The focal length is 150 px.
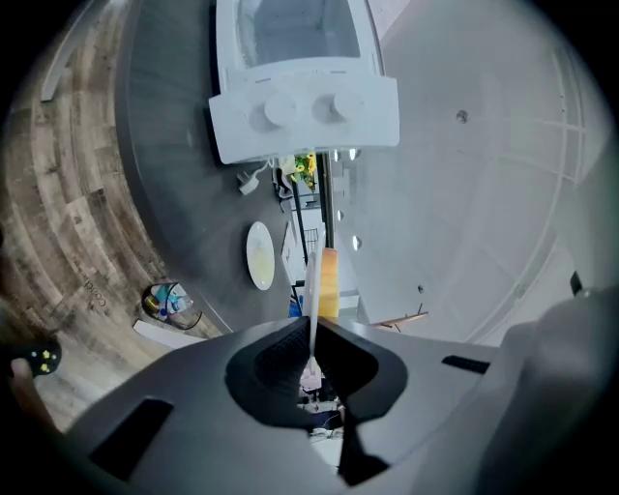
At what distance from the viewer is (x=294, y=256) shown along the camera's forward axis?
0.75 meters

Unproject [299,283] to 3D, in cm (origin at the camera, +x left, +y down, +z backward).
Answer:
(9.7, 36.4, -139.5)

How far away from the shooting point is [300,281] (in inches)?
55.42

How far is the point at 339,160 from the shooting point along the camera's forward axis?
593.1cm

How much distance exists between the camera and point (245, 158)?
0.16m

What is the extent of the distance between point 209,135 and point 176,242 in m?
0.16

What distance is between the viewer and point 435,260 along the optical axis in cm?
270.3

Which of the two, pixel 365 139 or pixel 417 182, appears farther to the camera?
pixel 417 182

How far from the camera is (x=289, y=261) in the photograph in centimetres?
62.4

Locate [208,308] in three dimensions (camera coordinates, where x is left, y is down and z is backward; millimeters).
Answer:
(126, 78, -154)

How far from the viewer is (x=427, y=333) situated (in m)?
2.85

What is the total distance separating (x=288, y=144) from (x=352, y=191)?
6855 millimetres

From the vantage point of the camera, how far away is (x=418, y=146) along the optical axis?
2.42 meters

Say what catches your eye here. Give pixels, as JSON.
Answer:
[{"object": "bread", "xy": [329, 281]}]

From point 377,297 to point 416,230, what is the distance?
233.8cm

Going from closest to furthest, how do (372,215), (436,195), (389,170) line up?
1. (436,195)
2. (389,170)
3. (372,215)

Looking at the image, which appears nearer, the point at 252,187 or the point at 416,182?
the point at 252,187

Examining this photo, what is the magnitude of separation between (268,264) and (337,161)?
6.86 meters
